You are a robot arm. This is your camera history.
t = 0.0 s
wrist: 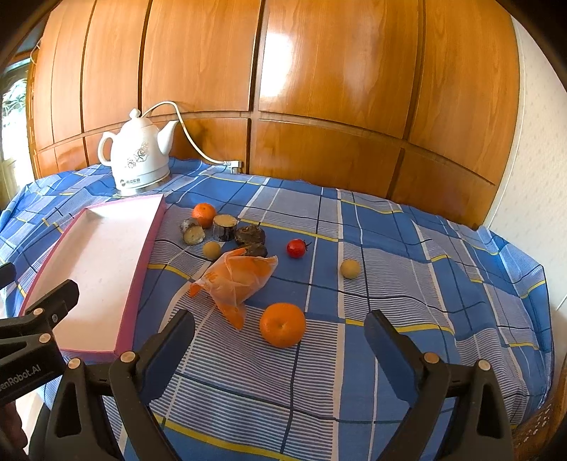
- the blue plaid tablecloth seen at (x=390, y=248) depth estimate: 34 centimeters
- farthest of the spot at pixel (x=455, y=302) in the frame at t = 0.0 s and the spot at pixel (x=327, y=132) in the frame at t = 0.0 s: the spot at pixel (x=327, y=132) in the frame at t = 0.0 s
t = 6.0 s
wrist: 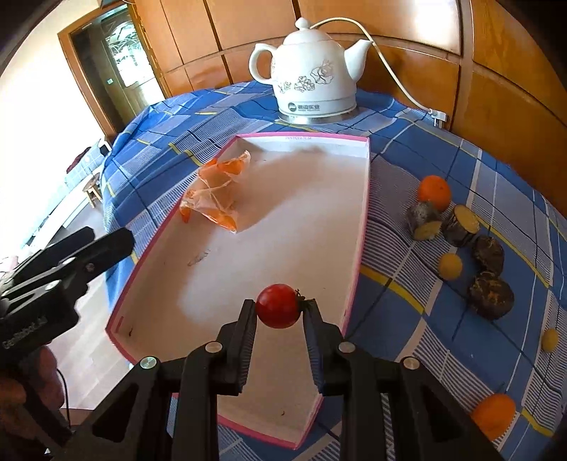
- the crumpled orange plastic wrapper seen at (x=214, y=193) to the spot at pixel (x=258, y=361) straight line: 15 centimeters
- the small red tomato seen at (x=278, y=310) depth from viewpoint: 11 centimeters
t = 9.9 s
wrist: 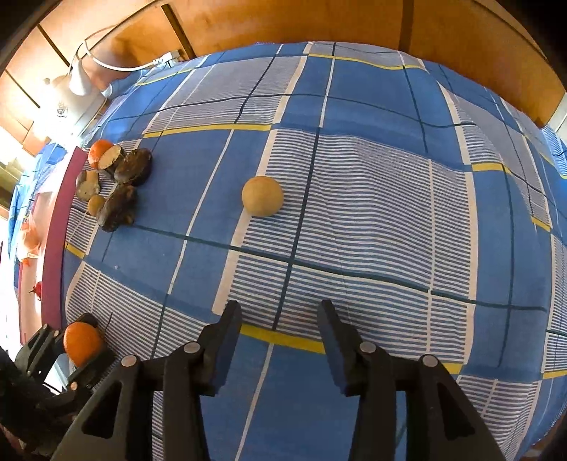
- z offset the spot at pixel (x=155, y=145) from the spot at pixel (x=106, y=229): 5 centimeters
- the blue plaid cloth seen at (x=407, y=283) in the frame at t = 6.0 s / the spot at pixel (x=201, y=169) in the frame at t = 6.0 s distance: 21 centimeters
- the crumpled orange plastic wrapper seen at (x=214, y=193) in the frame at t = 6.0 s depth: 19 centimeters
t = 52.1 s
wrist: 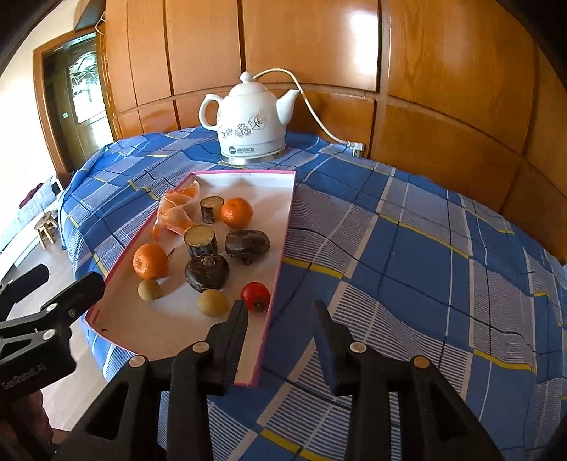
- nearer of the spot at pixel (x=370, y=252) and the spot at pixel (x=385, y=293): the spot at pixel (x=385, y=293)
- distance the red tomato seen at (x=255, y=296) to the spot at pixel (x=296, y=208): 16 centimeters
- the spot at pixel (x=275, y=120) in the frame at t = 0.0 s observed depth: 47 centimeters
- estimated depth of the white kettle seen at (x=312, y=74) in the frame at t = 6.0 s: 25 centimeters
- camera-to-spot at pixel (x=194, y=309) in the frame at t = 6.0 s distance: 17 centimeters
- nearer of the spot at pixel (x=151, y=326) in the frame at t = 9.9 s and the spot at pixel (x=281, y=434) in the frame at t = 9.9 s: the spot at pixel (x=281, y=434) in the frame at t = 9.9 s
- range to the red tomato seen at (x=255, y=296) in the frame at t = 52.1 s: 18 centimeters
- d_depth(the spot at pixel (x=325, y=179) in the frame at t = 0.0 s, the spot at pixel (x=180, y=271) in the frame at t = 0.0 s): 29 centimeters
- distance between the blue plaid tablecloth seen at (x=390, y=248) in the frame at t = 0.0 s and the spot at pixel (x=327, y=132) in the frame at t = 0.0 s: 31 centimeters
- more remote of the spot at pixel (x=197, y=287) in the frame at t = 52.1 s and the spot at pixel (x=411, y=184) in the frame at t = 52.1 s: the spot at pixel (x=411, y=184) in the frame at t = 52.1 s
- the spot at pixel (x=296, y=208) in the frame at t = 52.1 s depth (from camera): 30 centimeters
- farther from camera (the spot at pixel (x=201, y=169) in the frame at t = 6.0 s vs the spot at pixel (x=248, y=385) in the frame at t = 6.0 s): the spot at pixel (x=201, y=169) in the frame at t = 6.0 s
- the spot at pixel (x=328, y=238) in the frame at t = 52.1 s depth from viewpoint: 25 centimeters
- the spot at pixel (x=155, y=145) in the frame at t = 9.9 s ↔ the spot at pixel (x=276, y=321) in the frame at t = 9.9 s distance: 21 centimeters
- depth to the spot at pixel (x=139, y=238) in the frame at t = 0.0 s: 28 centimeters
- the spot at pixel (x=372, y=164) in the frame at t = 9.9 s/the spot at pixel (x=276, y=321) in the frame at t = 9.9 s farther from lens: the spot at pixel (x=372, y=164) in the frame at t = 9.9 s
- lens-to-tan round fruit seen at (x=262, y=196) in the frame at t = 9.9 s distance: 13 centimeters
